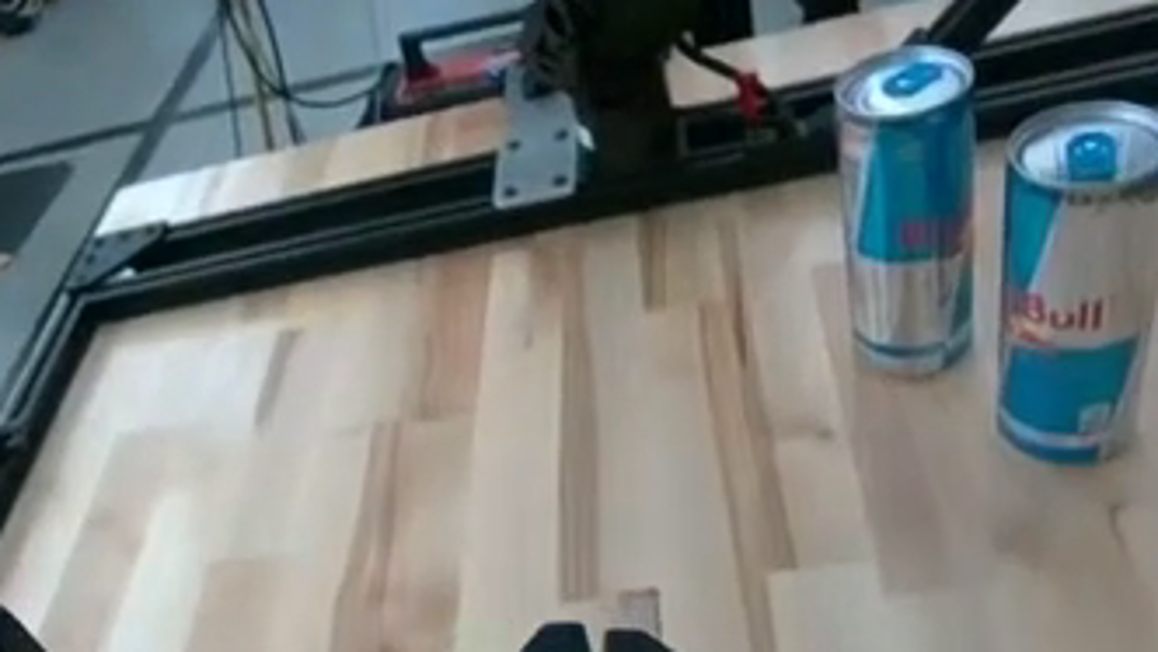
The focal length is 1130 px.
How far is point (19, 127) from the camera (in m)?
3.38
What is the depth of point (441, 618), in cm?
49.3
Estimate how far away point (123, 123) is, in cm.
320.6
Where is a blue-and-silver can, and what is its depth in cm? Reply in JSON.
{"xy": [1083, 284], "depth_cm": 39.4}
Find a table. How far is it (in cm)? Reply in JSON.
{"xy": [409, 503], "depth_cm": 54.8}
